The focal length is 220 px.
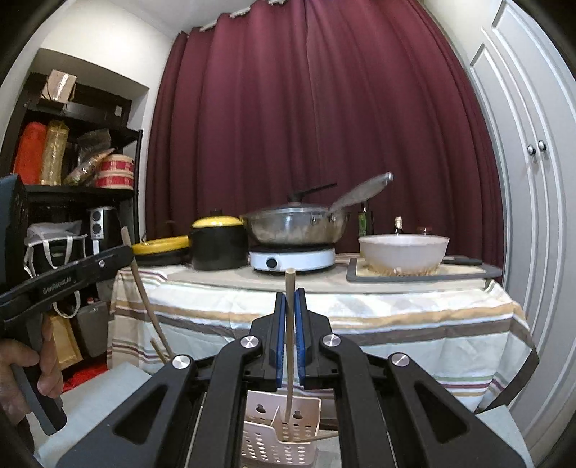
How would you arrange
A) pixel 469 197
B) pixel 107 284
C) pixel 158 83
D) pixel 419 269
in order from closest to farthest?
pixel 419 269
pixel 469 197
pixel 107 284
pixel 158 83

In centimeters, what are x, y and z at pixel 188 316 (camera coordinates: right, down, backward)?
(-25.7, 18.4, -49.4)

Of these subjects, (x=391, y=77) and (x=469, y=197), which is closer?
(x=469, y=197)

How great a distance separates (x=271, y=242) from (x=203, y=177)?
27.10 inches

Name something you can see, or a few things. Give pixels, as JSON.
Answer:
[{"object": "paler wooden chopstick", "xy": [290, 346]}, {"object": "basket", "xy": [281, 436]}]

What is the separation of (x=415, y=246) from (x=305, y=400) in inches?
13.72

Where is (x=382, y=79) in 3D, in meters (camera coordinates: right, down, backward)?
(0.424, -0.749, -0.731)

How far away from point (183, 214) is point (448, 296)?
118.0 centimetres

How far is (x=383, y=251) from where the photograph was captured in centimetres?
43.9

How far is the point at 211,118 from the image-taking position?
975 millimetres

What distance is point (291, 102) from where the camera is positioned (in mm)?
898

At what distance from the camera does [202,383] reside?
6.1 cm

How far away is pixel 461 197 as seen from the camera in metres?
0.65

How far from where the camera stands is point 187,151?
1.04 metres

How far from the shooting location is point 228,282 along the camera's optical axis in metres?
0.56

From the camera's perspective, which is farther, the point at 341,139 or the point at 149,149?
the point at 149,149

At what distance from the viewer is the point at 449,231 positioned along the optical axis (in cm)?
74.0

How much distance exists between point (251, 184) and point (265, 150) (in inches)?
6.85
